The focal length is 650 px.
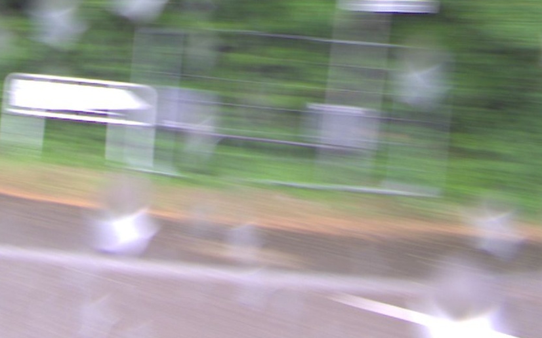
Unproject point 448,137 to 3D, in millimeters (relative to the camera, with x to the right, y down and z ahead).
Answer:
(2530, -442, 9509)

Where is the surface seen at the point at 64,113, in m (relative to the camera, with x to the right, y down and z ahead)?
(-2.60, -0.67, 7.97)

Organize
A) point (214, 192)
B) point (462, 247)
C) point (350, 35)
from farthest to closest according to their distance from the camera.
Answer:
point (350, 35) > point (214, 192) > point (462, 247)

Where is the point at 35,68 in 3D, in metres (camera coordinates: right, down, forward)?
(-3.04, -1.24, 8.06)

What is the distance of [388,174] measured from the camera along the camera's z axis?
8.59 metres

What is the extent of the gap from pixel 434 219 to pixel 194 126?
3.20 m

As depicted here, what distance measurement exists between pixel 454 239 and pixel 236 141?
295 centimetres

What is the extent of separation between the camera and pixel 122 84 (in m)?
8.16

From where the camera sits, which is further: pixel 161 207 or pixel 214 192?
pixel 214 192

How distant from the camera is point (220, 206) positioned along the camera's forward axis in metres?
7.60

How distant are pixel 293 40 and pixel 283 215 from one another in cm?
219

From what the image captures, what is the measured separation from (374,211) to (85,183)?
3526 millimetres

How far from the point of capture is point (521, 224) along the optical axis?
28.5 feet

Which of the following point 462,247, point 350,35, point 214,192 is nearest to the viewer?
point 462,247

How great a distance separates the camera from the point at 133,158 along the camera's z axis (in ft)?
26.6

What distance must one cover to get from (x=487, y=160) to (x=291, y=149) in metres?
2.56

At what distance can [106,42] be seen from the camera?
795cm

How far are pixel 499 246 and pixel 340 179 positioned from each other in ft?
6.60

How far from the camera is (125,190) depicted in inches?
299

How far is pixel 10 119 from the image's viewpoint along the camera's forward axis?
8386 millimetres

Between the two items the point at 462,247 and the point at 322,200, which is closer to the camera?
the point at 462,247

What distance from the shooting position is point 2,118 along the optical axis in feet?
27.6

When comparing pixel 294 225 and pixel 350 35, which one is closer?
pixel 294 225
